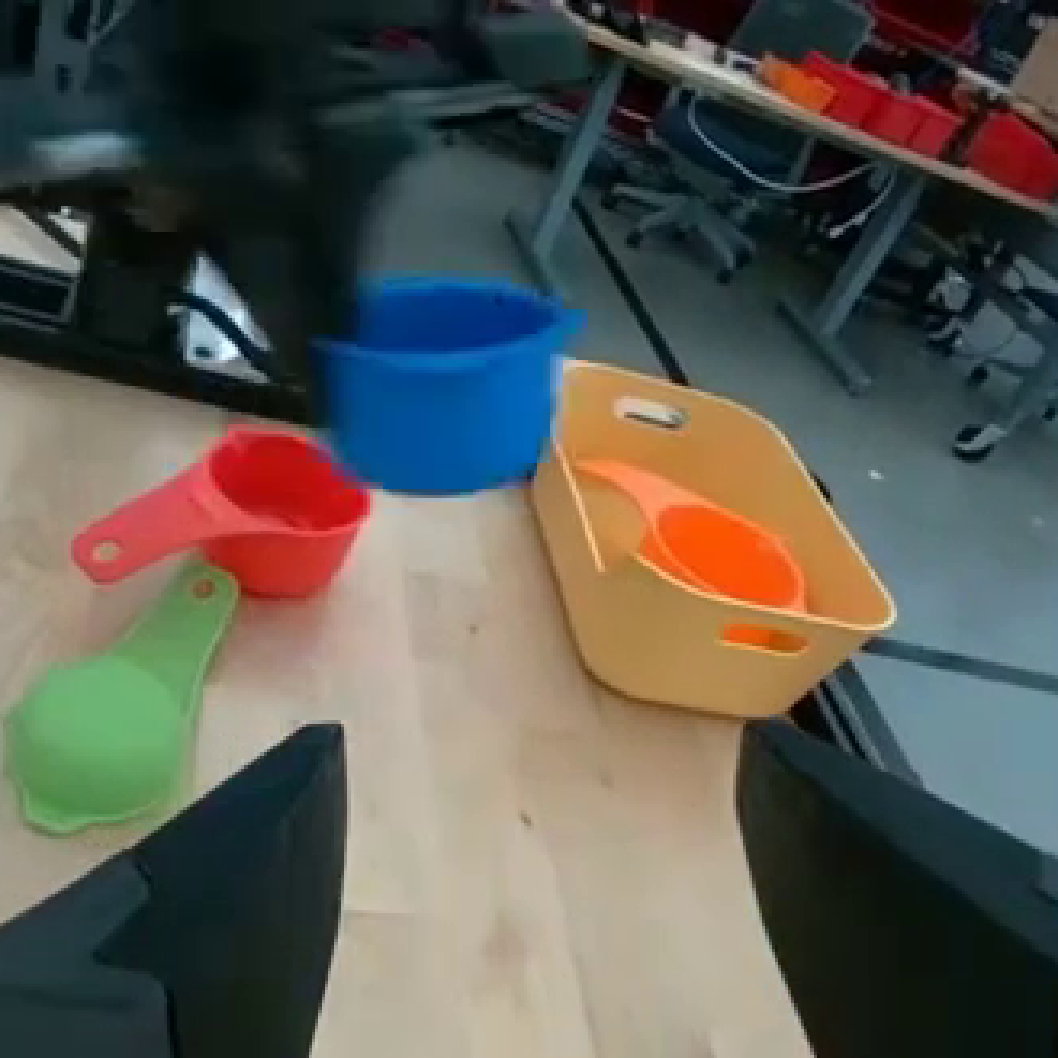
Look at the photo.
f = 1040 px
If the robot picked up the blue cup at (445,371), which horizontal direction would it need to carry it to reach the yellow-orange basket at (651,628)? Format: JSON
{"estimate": "right"}
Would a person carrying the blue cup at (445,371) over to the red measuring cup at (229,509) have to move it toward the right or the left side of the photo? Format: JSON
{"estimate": "left"}
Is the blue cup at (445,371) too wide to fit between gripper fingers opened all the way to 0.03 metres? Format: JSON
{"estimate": true}
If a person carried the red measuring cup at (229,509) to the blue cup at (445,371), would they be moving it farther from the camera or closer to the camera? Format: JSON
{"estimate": "closer"}
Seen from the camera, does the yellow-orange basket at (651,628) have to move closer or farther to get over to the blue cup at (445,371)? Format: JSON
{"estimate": "closer"}
